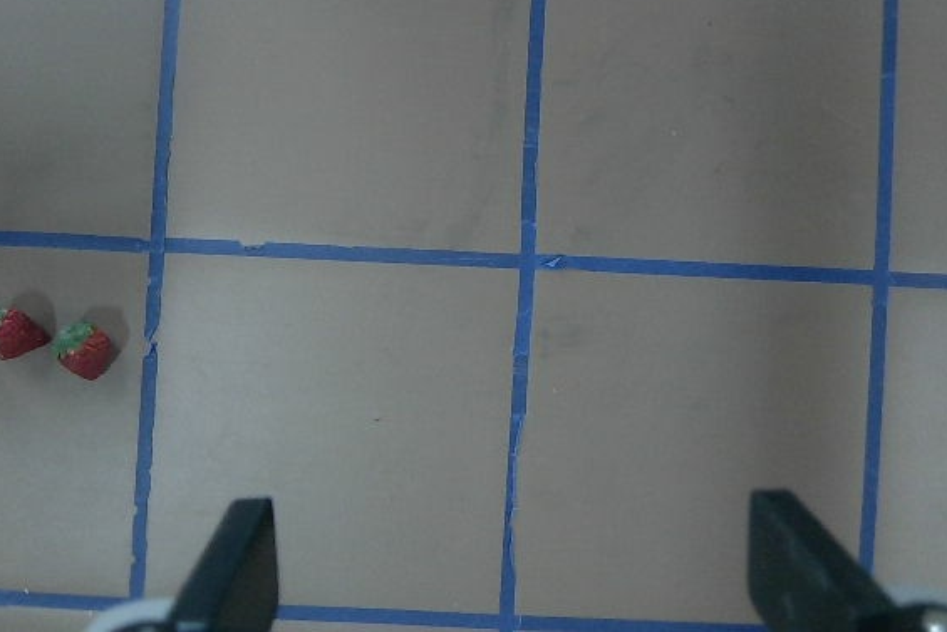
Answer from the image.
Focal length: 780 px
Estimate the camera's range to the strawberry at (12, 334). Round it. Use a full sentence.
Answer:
The depth of the strawberry at (12, 334) is 48 cm.
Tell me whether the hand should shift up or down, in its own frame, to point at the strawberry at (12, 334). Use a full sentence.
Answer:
To aim directly at the strawberry at (12, 334), the end effector must shift, in its own frame, down.
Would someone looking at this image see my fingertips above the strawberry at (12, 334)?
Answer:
No.
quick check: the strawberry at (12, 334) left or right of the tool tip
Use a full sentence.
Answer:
With the gripper as reference, the strawberry at (12, 334) sits to the left.
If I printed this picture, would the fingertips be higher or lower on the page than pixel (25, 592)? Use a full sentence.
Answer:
The fingertips are higher in the picture.
